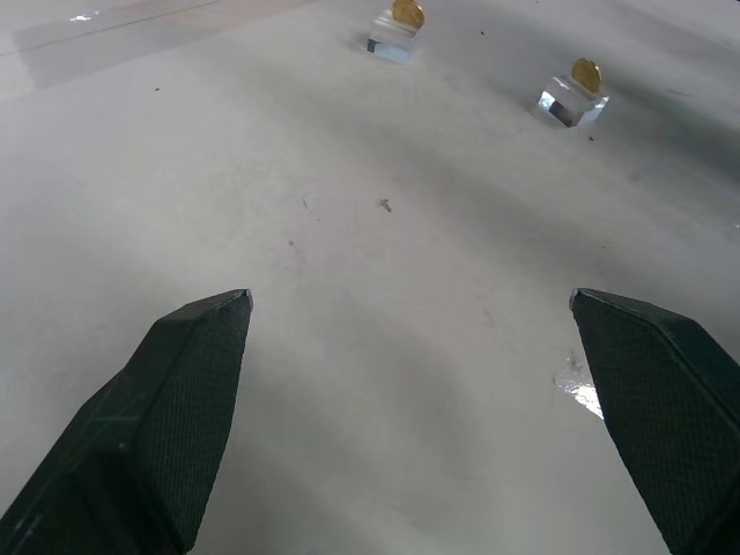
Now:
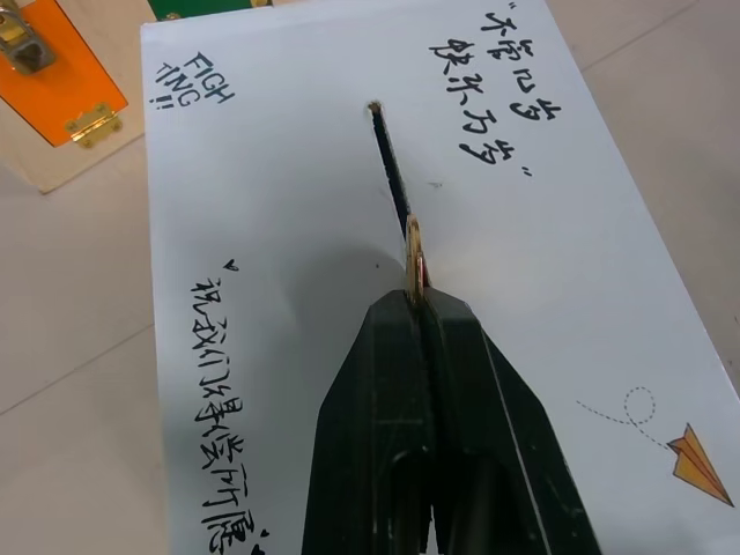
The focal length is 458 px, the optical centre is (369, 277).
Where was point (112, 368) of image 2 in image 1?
out of view
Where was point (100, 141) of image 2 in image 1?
out of view
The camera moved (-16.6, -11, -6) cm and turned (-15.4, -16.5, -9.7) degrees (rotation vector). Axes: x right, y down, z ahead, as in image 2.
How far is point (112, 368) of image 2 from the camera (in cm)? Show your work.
In image 1: out of view, so can't triangulate
Depth by eye ≈ 23.7 cm
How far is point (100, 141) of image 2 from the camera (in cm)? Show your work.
In image 1: out of view, so can't triangulate
Depth by eye ≈ 26.9 cm
